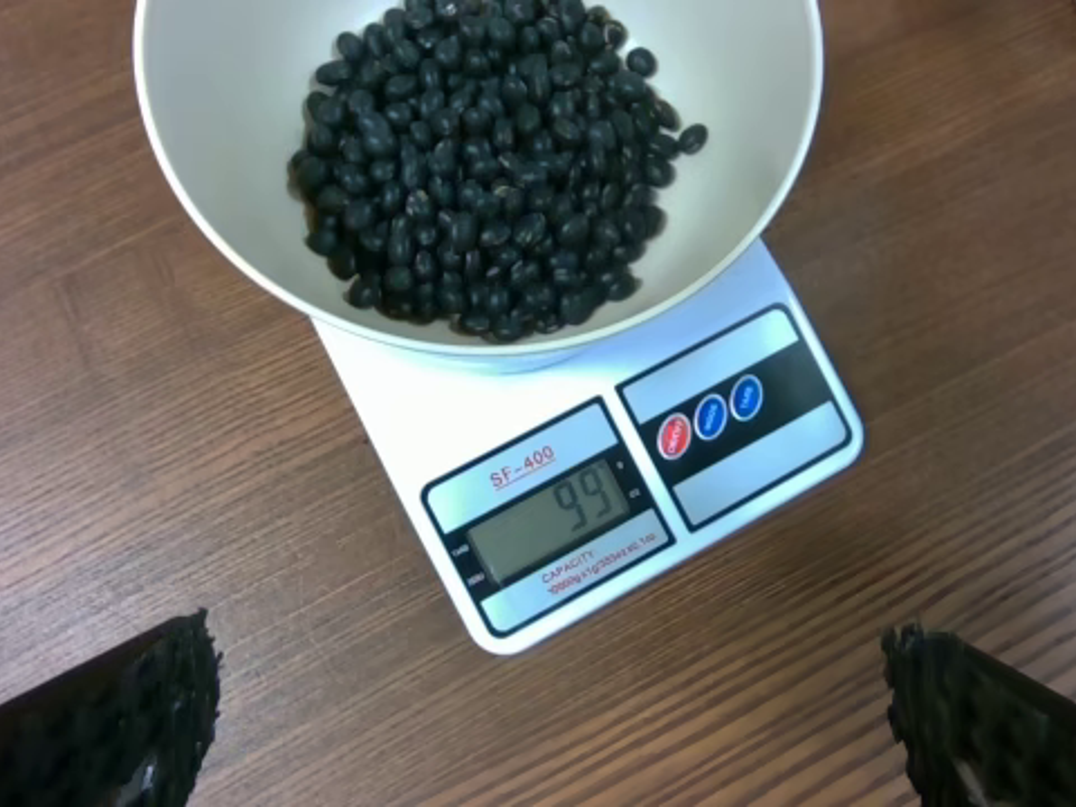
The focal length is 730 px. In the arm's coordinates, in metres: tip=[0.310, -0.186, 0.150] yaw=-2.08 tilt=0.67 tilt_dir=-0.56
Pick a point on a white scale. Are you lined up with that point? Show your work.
White scale: pixel (577, 469)
Spot straight below the gripper: (550, 600)
Offset right in the picture ≈ 0.007 m
Offset up in the picture ≈ 0.042 m
Picture right, in the arm's axes = (cos(yaw), sin(yaw)) = (cos(-2.08), sin(-2.08)) = (-0.487, -0.873)
Picture up, in the arm's axes = (-sin(yaw), cos(yaw)) = (0.873, -0.487)
Move = offset right * picture right + offset up * picture up = 0.007 * (-0.487, -0.873) + 0.042 * (0.873, -0.487) = (0.033, -0.027) m
New position = tip + move = (0.310, -0.186) + (0.033, -0.027) = (0.343, -0.213) m
Distance to move = sqrt(0.033^2 + (-0.027)^2) = 0.043 m
Lined up (within 0.02 m)? 0.043 >= 0.02, so no
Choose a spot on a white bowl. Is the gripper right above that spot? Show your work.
White bowl: pixel (234, 54)
Spot straight below the gripper: (550, 600)
Offset right in the picture ≈ -0.094 m
Offset up in the picture ≈ 0.152 m
Picture right, in the arm's axes = (cos(yaw), sin(yaw)) = (cos(-2.08), sin(-2.08)) = (-0.487, -0.873)
Picture up, in the arm's axes = (-sin(yaw), cos(yaw)) = (0.873, -0.487)
Move = offset right * picture right + offset up * picture up = -0.094 * (-0.487, -0.873) + 0.152 * (0.873, -0.487) = (0.178, 0.008) m
New position = tip + move = (0.310, -0.186) + (0.178, 0.008) = (0.488, -0.178) m
Distance to move = sqrt(0.178^2 + 0.008^2) = 0.178 m
Lined up (within 0.02 m)? 0.178 >= 0.02, so no
